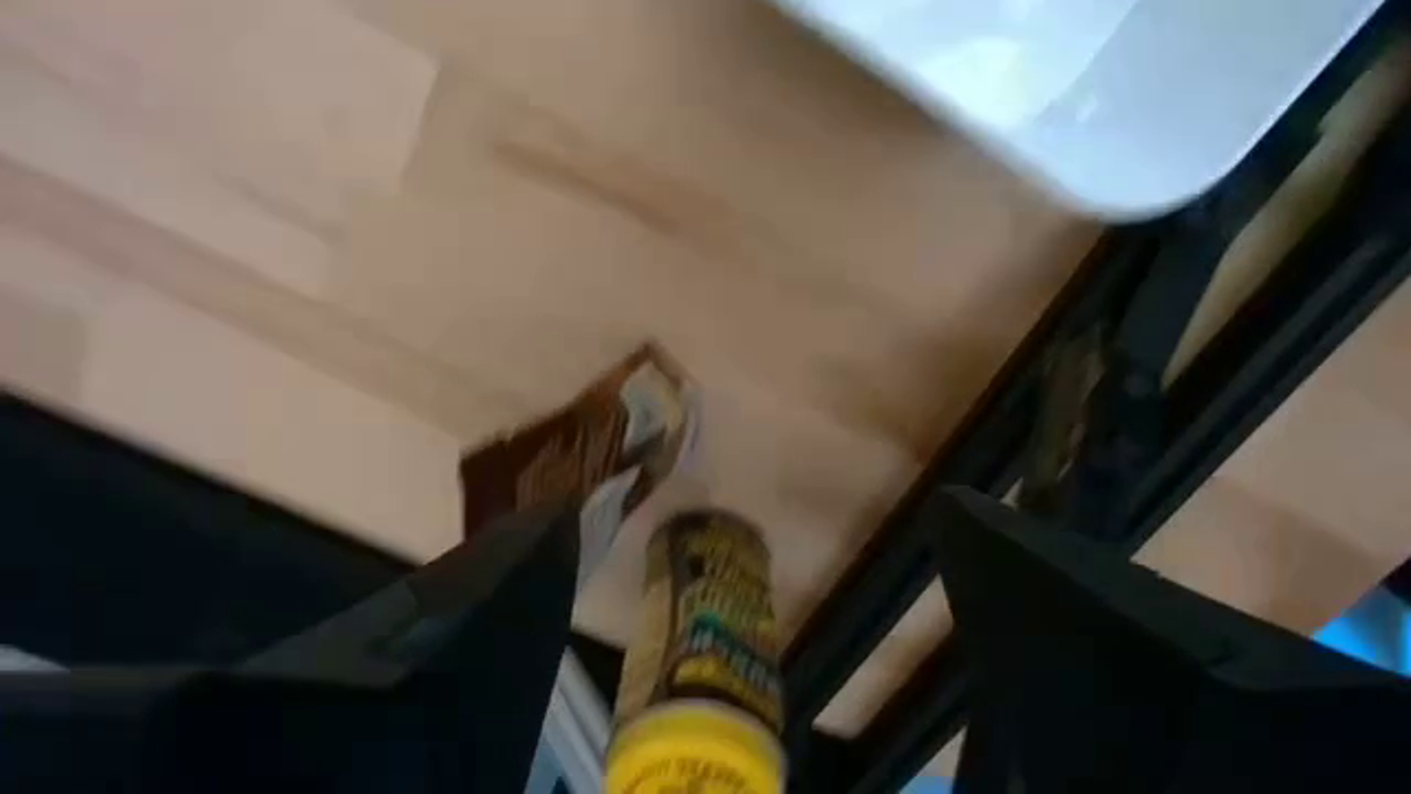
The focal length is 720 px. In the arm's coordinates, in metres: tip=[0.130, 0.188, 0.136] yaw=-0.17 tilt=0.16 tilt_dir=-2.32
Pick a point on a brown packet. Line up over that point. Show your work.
Brown packet: at (596, 455)
Going straight down, the gripper lands at: (774, 243)
Offset right in the image ≈ -0.042 m
Offset up in the image ≈ -0.029 m
Image right, in the arm's axes = (cos(yaw), sin(yaw)) = (cos(-0.17), sin(-0.17)) = (0.986, -0.169)
Image up, in the arm's axes = (-sin(yaw), cos(yaw)) = (0.169, 0.986)
Move = offset right × image right + offset up × image up = -0.042 × (0.986, -0.169) + (-0.029) × (0.169, 0.986) = (-0.046, -0.021) m
New position = tip + move = (0.130, 0.188) + (-0.046, -0.021) = (0.084, 0.167) m
Distance to move = √((-0.046)² + (-0.021)²) = 0.051 m
Lined up before the move (within 0.02 m)? 0.051 ≥ 0.02, so no
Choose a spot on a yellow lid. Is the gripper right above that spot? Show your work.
Yellow lid: at (697, 748)
Going straight down, the gripper lands at: (774, 243)
Offset right in the image ≈ -0.013 m
Offset up in the image ≈ -0.100 m
Image right, in the arm's axes = (cos(yaw), sin(yaw)) = (cos(-0.17), sin(-0.17)) = (0.986, -0.169)
Image up, in the arm's axes = (-sin(yaw), cos(yaw)) = (0.169, 0.986)
Move = offset right × image right + offset up × image up = -0.013 × (0.986, -0.169) + (-0.100) × (0.169, 0.986) = (-0.030, -0.096) m
New position = tip + move = (0.130, 0.188) + (-0.030, -0.096) = (0.100, 0.092) m
Distance to move = √((-0.030)² + (-0.096)²) = 0.101 m
Lined up (within 0.02 m)? 0.101 ≥ 0.02, so no
